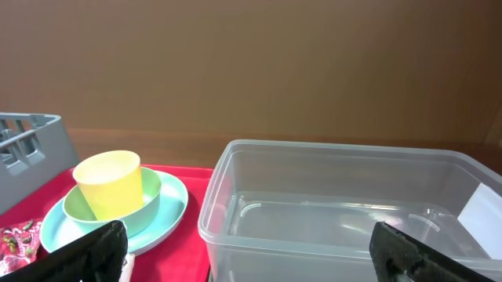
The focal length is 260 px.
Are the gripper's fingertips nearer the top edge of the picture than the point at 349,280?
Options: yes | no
yes
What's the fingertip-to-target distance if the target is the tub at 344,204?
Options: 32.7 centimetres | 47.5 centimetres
32.7 centimetres
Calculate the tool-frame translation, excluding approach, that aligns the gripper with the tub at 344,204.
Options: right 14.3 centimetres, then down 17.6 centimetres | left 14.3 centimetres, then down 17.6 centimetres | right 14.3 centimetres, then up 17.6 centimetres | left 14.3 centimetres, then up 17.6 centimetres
right 14.3 centimetres, then down 17.6 centimetres
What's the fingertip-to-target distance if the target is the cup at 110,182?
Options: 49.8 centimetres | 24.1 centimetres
24.1 centimetres
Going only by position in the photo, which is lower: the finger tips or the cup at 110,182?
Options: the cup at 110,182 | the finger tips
the finger tips
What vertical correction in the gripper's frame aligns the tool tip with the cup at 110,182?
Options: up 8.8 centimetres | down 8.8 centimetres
down 8.8 centimetres
